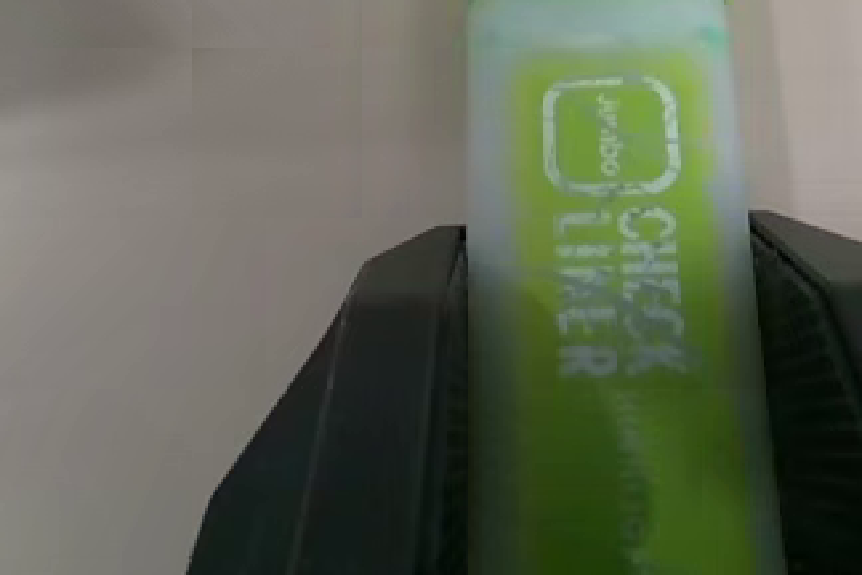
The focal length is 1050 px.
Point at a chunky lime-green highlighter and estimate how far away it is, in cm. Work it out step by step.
Position in the image: (605, 200)
Endpoints: (472, 268), (751, 268)
Size in the image = 751 - 472 = 279 px
True size ≈ 2.3 cm
Depth = focal length * true size / size in the image = 1050 * 2.3 / 279 = 8.7 cm
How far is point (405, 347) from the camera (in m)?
0.070
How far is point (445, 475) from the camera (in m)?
0.064
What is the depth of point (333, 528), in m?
0.060
